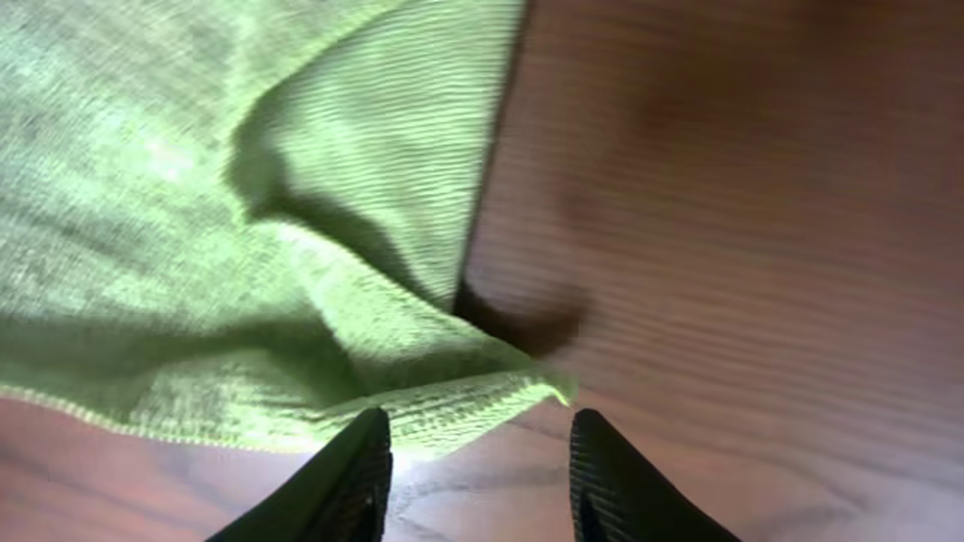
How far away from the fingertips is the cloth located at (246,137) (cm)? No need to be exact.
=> Approximately 13cm.
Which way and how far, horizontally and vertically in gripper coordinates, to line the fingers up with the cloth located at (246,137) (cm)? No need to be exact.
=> Left 8cm, up 4cm.
